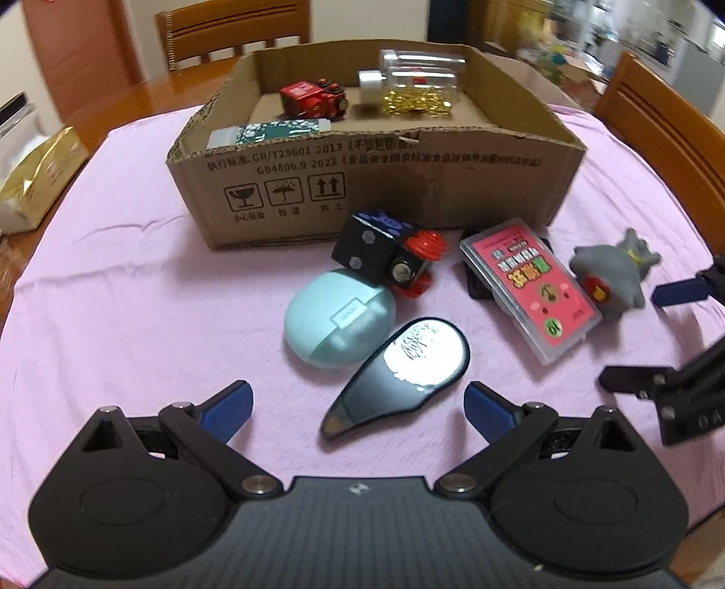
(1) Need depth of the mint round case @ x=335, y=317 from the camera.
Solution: 6.4 in or so.
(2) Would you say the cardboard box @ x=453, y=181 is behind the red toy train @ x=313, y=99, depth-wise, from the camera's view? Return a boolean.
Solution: False
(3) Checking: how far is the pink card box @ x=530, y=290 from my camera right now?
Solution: 6.9 in or so.
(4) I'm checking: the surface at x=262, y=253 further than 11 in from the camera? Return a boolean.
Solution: False
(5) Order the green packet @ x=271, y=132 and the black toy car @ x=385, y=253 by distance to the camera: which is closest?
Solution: The closer one is the black toy car.
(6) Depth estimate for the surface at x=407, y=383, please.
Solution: 6.1 in.
